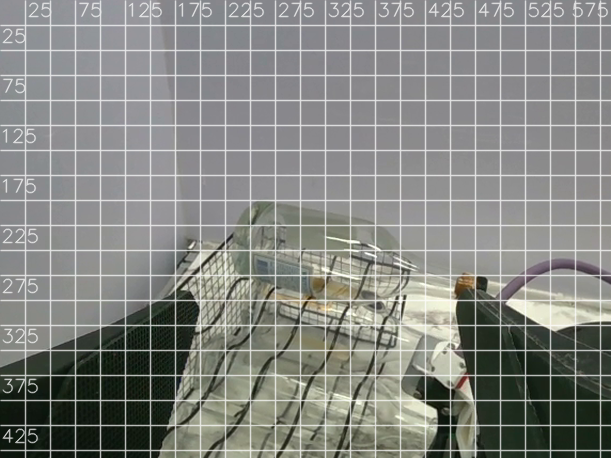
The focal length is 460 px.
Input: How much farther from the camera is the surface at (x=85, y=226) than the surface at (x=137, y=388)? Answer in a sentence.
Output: The surface at (x=85, y=226) is farther from the camera than the surface at (x=137, y=388) by 425 millimeters.
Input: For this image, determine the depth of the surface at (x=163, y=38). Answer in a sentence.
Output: The surface at (x=163, y=38) is at a depth of 642 millimeters.
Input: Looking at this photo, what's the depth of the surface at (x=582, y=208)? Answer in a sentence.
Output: The surface at (x=582, y=208) is at a depth of 626 millimeters.
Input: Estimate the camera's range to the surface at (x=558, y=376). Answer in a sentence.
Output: In camera coordinates, the surface at (x=558, y=376) has a depth of 78 millimeters.
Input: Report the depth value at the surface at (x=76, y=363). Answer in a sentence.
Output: The camera is separated from the surface at (x=76, y=363) by 89 millimeters.
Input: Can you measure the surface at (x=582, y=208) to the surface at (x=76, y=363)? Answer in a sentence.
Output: The actual distance between the surface at (x=582, y=208) and the surface at (x=76, y=363) is close to 696 millimeters.
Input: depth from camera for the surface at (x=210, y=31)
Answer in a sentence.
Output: The estimated depth of the surface at (x=210, y=31) from the camera is 623 millimeters.
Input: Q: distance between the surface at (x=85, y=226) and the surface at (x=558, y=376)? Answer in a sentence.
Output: distance from the surface at (x=85, y=226) to the surface at (x=558, y=376) is roughly 539 millimeters
